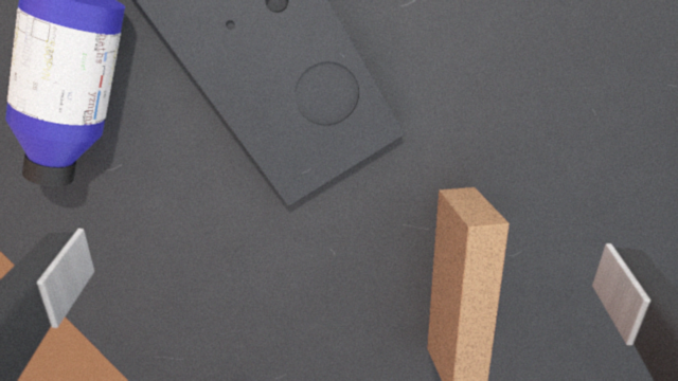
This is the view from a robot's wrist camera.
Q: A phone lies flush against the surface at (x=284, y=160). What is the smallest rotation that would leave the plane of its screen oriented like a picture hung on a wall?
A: About 90 degrees.
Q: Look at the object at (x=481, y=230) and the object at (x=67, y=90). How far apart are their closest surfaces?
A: About 0.250m.
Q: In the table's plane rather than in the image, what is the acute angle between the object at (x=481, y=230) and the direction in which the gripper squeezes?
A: About 88 degrees.
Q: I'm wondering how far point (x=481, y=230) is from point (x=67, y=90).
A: About 0.278m.
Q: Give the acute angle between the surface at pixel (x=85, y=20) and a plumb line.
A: About 62 degrees.
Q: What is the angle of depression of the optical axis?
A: About 64 degrees.
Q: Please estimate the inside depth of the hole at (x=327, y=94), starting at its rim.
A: About 0.003m.
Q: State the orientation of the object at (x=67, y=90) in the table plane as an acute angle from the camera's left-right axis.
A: About 71 degrees.
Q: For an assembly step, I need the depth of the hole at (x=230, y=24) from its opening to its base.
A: About 0.003m.
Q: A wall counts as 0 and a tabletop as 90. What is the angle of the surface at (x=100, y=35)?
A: About 42 degrees.
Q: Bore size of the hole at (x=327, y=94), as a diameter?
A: About 0.045m.
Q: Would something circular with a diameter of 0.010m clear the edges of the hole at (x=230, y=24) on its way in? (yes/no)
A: No.
